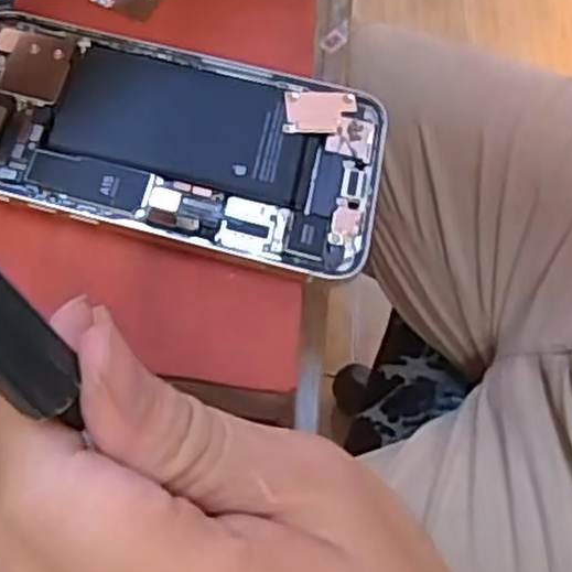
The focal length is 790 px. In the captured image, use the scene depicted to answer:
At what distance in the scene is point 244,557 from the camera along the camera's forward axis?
6.45 inches

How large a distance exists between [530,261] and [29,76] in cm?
34.7

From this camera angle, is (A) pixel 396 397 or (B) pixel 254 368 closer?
(B) pixel 254 368

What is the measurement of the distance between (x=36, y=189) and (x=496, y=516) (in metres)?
0.302

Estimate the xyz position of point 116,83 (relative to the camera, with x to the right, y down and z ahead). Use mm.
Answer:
(-58, -70, 259)

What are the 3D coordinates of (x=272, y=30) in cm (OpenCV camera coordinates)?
(-0.5, -9.5, 28.5)

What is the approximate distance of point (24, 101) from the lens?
25.0 cm

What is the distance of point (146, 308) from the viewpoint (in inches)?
9.41

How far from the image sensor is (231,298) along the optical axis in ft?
0.804

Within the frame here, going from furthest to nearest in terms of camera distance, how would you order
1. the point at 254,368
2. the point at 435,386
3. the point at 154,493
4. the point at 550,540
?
1. the point at 435,386
2. the point at 550,540
3. the point at 254,368
4. the point at 154,493

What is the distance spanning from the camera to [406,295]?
0.575m

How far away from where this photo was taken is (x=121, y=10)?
280mm

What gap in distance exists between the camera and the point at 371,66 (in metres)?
0.536

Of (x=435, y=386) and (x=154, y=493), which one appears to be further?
(x=435, y=386)

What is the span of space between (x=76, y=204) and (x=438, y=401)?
15.22 inches

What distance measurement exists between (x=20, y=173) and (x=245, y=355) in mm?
90

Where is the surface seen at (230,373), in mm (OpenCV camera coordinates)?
(-17, 24, 237)

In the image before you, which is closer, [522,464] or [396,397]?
[522,464]

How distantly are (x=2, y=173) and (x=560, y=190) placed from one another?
0.363 meters

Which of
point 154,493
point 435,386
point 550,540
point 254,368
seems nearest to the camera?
point 154,493

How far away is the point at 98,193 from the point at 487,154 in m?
0.329

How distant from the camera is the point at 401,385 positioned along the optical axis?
59.4 centimetres

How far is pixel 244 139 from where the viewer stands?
25.8 cm
